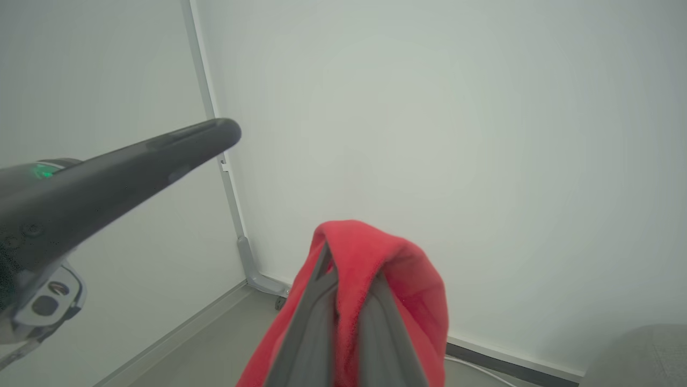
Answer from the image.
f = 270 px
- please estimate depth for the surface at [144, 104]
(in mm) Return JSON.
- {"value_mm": 649}
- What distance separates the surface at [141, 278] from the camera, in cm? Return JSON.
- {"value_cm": 70.2}
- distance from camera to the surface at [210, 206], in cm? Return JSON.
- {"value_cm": 84.4}
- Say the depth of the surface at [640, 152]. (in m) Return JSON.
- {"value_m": 0.388}
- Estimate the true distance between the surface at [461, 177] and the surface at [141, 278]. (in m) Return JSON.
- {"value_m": 0.840}
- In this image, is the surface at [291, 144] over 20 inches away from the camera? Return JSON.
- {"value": true}
